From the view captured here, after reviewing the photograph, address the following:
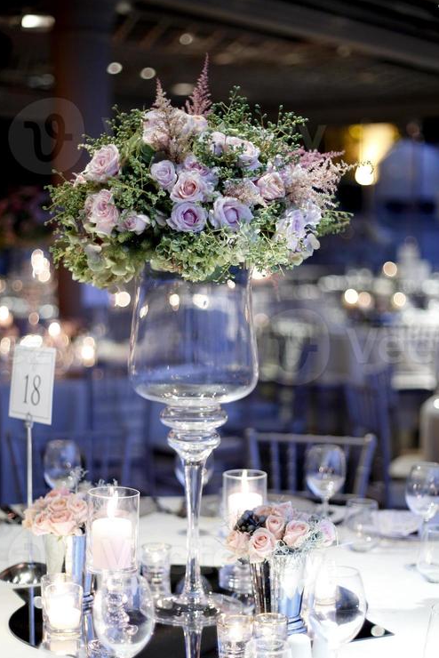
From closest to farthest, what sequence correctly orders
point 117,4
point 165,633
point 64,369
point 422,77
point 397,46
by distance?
1. point 165,633
2. point 64,369
3. point 117,4
4. point 397,46
5. point 422,77

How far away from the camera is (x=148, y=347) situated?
2.05 m

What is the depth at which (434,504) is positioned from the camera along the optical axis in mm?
2417

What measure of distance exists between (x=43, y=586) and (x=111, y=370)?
426 cm

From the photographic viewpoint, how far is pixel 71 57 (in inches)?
272

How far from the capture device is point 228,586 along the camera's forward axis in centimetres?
211

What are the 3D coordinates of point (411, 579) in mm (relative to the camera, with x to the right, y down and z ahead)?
(417, 545, 2186)

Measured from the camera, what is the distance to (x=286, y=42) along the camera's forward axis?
9.84 m

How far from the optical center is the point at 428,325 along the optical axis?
27.8 ft

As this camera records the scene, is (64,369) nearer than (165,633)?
No

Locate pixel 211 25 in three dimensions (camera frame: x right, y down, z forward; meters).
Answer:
(-0.07, -2.67, 8.98)

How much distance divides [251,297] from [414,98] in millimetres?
10917

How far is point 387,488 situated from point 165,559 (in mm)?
2492

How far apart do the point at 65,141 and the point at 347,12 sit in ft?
9.85

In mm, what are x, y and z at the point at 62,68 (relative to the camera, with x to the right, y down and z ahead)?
(-1075, -1780, 6966)

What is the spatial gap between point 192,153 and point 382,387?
3.67 metres

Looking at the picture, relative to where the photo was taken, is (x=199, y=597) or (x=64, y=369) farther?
(x=64, y=369)

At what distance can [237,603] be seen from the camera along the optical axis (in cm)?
201

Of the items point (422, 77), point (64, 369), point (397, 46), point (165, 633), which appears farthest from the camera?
point (422, 77)

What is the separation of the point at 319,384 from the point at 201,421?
218 inches

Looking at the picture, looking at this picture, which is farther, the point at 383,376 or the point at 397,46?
the point at 397,46

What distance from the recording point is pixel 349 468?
6216 mm

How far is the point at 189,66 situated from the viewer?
36.1 feet
